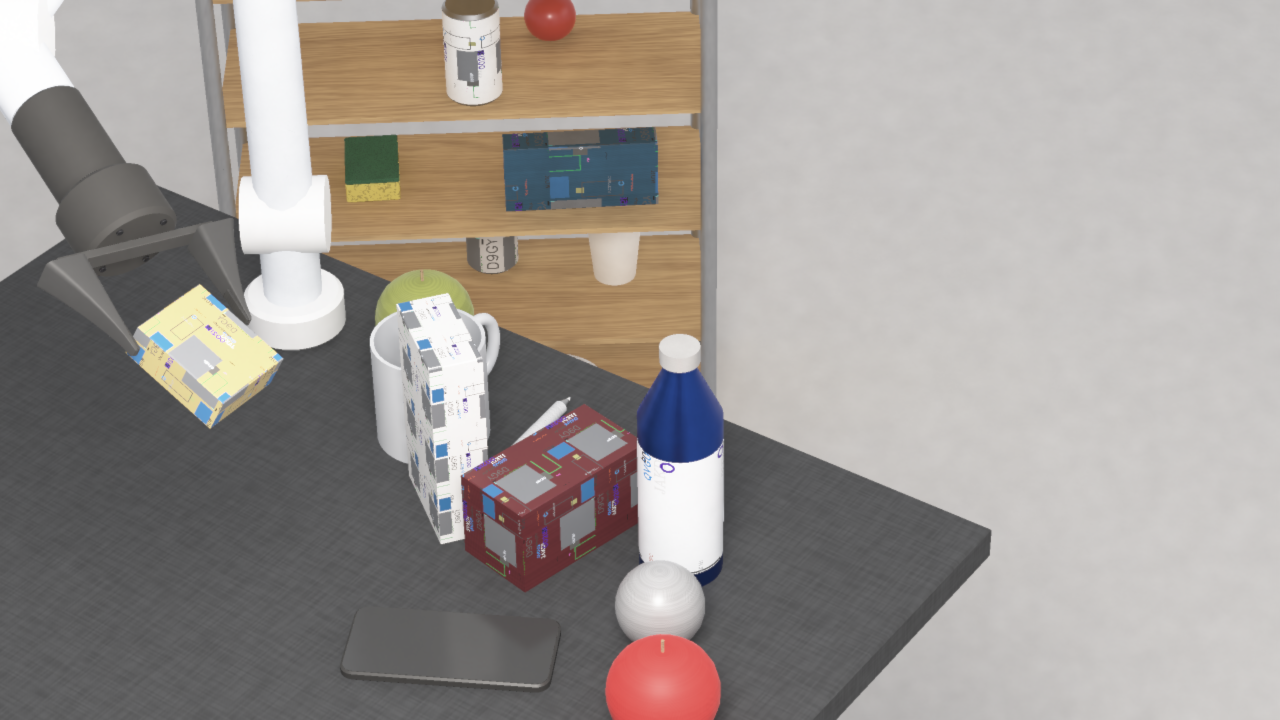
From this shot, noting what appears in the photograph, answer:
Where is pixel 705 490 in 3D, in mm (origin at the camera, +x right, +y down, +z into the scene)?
(49, 97, 2237)

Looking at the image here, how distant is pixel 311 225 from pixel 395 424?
7.65 inches

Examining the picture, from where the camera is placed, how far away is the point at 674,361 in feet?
7.154

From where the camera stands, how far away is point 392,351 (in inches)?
95.94

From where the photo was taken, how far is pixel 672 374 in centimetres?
219.1

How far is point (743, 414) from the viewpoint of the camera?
12.739 feet

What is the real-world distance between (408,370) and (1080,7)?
8.563 feet

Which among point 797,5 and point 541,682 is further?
point 797,5

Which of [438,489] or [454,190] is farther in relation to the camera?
[454,190]

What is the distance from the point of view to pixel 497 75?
3530 mm

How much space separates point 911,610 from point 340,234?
150.8 centimetres

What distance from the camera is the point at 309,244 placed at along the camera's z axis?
2.487 m

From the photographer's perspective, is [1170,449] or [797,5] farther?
[797,5]

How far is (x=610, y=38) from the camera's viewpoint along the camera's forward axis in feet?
12.014

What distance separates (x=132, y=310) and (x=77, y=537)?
304mm

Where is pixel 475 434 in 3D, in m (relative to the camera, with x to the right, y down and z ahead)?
(-0.125, 0.056, 2.283)

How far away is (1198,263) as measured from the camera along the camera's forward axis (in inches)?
163.13

